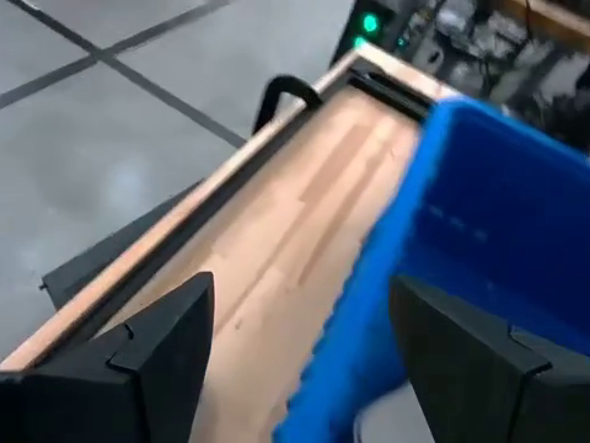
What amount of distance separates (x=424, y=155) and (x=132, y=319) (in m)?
0.329

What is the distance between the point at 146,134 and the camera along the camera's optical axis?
1793mm

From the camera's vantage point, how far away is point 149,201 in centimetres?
157.9

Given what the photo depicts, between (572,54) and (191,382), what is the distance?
5.956ft

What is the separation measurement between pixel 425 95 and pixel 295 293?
0.551 metres

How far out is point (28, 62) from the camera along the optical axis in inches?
73.21

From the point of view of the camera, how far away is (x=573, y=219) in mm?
470

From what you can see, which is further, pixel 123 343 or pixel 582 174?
pixel 582 174

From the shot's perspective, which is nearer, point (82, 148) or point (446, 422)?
point (446, 422)

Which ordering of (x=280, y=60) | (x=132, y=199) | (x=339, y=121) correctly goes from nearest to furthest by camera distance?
(x=339, y=121)
(x=132, y=199)
(x=280, y=60)

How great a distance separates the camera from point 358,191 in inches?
24.14

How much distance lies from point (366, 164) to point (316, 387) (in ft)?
1.622

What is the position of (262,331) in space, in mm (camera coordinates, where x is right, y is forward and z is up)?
(-36, 437, -121)

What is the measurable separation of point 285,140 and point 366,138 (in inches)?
6.26

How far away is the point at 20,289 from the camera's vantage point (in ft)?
4.055

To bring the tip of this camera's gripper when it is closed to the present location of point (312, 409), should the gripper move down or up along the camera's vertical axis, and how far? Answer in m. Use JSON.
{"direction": "down", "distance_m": 0.075}

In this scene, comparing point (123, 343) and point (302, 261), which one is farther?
point (302, 261)

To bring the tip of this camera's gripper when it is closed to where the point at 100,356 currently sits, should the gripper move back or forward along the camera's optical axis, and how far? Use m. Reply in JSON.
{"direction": "back", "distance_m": 0.050}

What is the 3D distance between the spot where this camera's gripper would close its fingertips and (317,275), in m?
0.396

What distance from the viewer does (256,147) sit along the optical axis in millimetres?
591

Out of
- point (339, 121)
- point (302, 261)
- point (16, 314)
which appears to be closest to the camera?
point (302, 261)

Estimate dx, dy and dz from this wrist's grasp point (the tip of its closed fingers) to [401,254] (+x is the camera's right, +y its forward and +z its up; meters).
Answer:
(0.072, 0.180, -0.003)

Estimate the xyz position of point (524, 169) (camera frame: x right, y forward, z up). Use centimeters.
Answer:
(25.6, 45.8, 5.8)

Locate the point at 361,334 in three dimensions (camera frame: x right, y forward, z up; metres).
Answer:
(0.039, 0.234, -0.066)

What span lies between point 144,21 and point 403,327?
8.893 ft

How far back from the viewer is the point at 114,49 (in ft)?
6.885

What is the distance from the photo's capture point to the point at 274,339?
43.6cm
